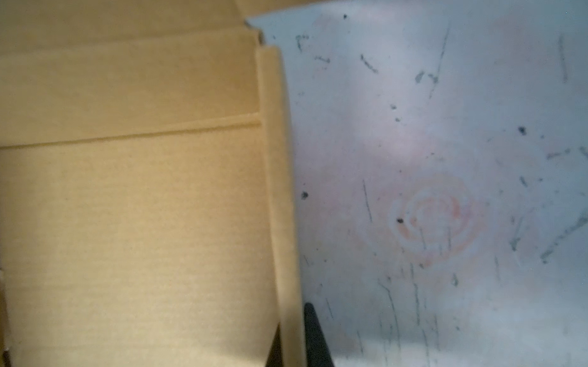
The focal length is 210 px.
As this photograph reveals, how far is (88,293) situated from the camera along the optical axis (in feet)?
0.32

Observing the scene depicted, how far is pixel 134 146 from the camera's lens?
0.10m

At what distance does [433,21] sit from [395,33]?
0.02 m

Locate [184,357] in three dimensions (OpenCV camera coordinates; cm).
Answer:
(-5.0, 7.5, 9.5)

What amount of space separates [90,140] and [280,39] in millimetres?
94

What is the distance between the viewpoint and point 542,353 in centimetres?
9.1

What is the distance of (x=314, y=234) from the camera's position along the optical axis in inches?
3.78

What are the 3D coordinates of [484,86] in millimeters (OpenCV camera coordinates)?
(82, -39, 93)

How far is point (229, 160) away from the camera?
0.10 meters

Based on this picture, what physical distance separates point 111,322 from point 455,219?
160mm

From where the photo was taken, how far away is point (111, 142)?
0.10 meters

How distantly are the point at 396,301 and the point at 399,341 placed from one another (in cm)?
1.7

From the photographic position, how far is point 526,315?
91mm

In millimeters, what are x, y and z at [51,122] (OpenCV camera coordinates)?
(-100, -23, 90)

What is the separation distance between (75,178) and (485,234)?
0.18 metres

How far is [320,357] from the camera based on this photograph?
6.3cm

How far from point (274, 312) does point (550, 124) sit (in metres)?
0.14

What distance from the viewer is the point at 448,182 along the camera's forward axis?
0.307ft
